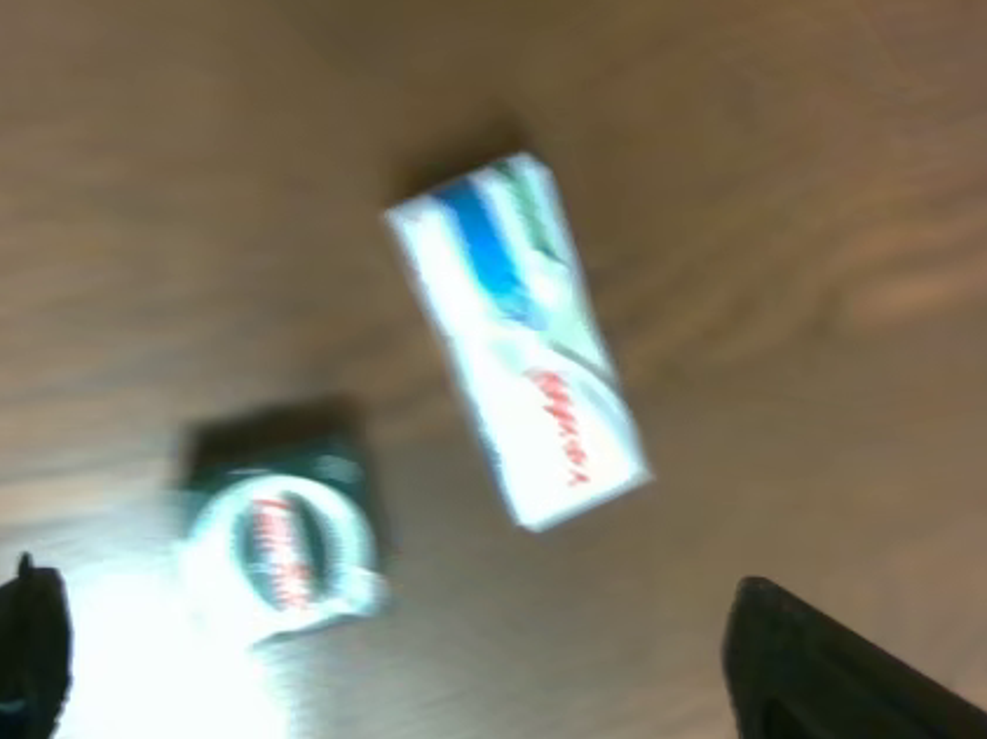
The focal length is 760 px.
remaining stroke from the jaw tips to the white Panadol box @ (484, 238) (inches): 7
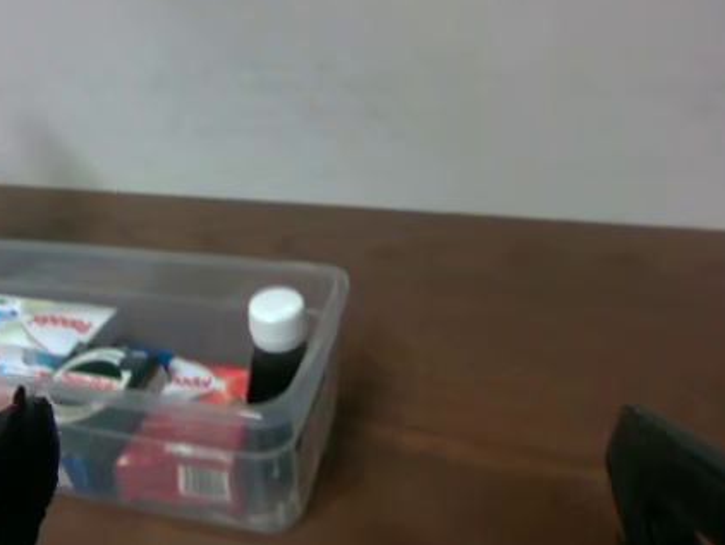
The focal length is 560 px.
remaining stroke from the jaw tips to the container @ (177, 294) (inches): 10
